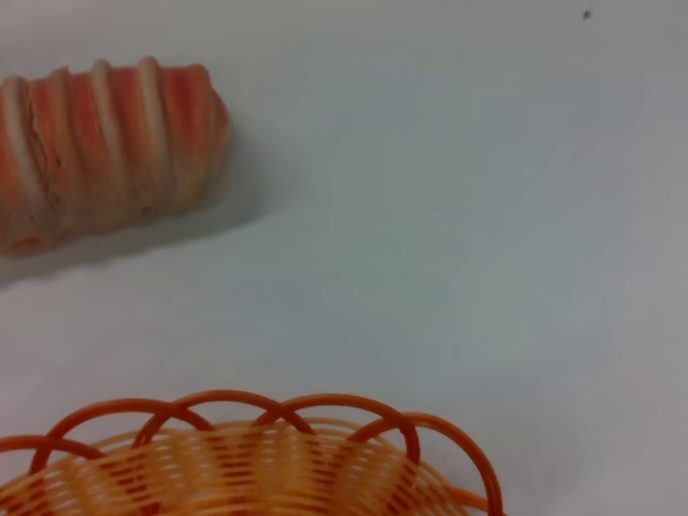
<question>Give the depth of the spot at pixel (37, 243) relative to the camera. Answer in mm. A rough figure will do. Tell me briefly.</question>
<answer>The camera is 242 mm from the spot at pixel (37, 243).</answer>
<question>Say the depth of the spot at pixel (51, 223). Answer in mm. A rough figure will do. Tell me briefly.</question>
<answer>The spot at pixel (51, 223) sits about 236 mm away.</answer>
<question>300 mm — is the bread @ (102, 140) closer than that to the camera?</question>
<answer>yes</answer>
